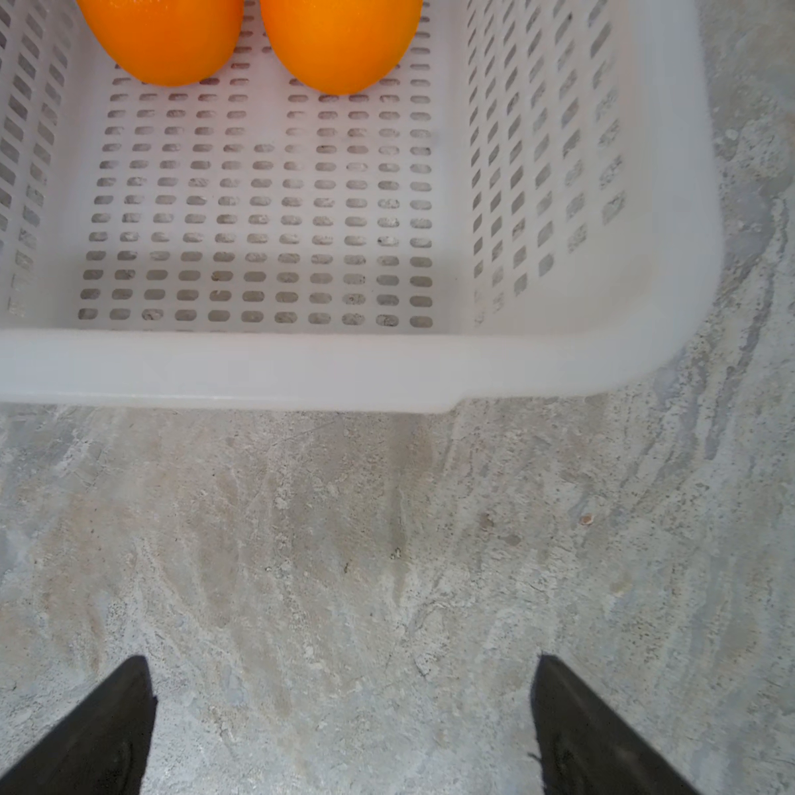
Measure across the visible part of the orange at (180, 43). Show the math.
True span ≈ 6.1 cm
Endpoints: (101, 43), (236, 43)
Apparent span = 236 - 101 = 135 px
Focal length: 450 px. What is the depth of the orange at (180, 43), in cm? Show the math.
Depth = focal length * true span / apparent span = 450 * 6.1 / 135 = 20.3 cm
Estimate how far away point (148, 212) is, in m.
0.22
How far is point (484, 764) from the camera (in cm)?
18.2
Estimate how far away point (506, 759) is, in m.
0.18
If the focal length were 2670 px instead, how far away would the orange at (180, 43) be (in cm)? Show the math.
Depth = focal length * true span / apparent span = 2670 * 6.1 / 135 = 120.6 cm
